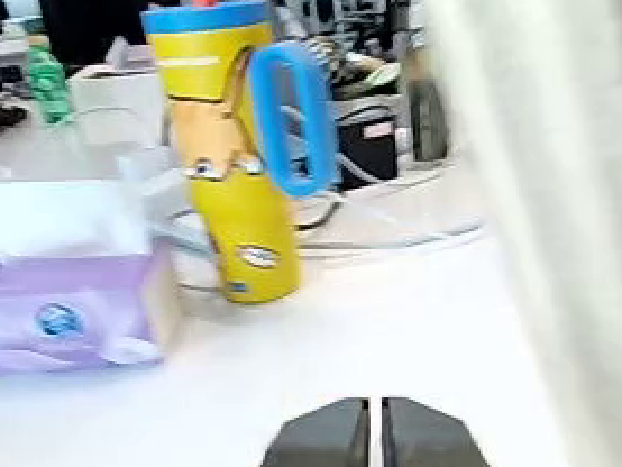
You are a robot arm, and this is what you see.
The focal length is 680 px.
Along the viewing direction, how far away is the surface at (441, 252)? Reply in plain English. Answer: That's 542 millimeters.
farther from camera: the surface at (88, 275) or the surface at (463, 122)? Reply in plain English. Answer: My answer is the surface at (88, 275).
Can you tell how far the surface at (499, 23) is from the camera? Reply in plain English. Answer: Close to 88 millimeters.
